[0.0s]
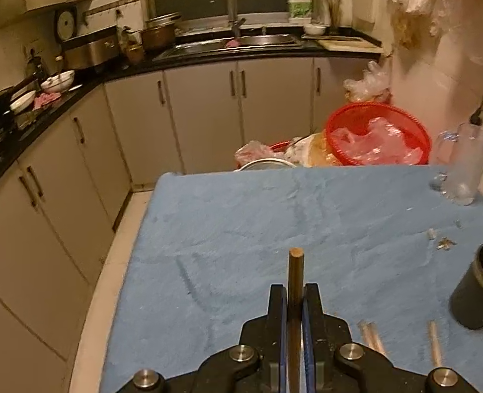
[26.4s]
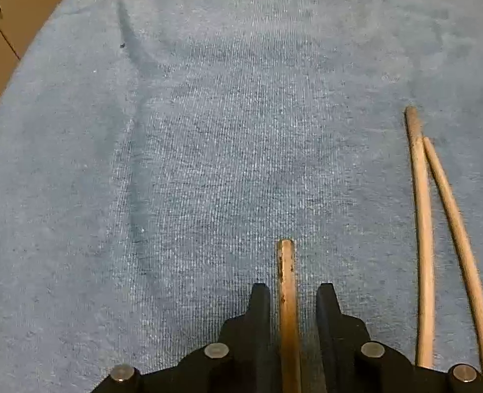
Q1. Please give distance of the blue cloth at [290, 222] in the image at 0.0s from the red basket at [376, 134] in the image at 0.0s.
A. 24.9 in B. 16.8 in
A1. B.

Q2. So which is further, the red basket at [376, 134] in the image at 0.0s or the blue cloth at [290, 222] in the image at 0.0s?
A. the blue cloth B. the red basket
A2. B.

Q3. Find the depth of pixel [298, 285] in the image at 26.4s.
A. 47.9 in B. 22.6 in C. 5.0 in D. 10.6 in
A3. C.

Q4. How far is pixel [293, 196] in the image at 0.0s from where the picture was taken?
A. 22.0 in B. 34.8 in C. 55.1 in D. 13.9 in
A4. A.

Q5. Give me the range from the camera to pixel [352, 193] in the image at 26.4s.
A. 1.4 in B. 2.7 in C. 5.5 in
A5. C.

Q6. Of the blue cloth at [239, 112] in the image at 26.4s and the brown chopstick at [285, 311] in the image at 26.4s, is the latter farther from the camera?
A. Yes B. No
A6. B.

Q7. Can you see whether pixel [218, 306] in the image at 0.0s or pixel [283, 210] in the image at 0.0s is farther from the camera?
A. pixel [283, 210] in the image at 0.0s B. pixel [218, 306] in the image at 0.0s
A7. A.

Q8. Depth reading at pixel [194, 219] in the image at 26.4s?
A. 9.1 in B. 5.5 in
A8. B.

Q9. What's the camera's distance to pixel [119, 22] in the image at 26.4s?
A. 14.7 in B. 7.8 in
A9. B.

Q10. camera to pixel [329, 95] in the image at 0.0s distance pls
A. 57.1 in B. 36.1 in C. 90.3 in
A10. A.

